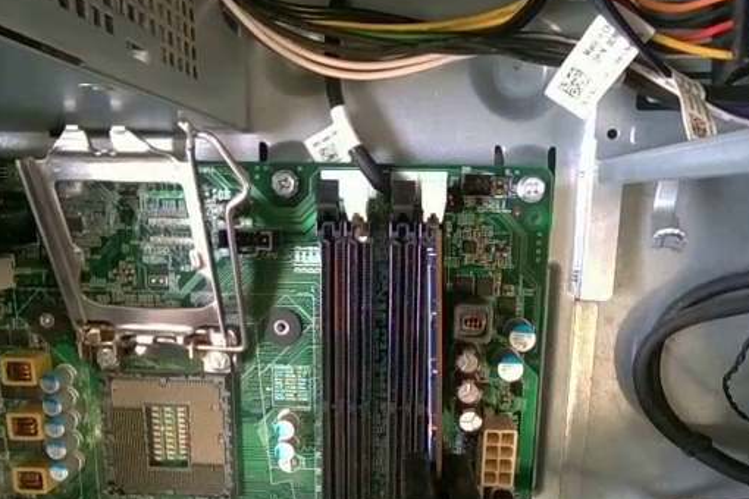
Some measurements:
- To place the green circuit board at column 103, row 323 at the square silver chip socket, would a person move it down or up in the picture?
- Down
- Does the width of the square silver chip socket exceed 20mm?
- Yep
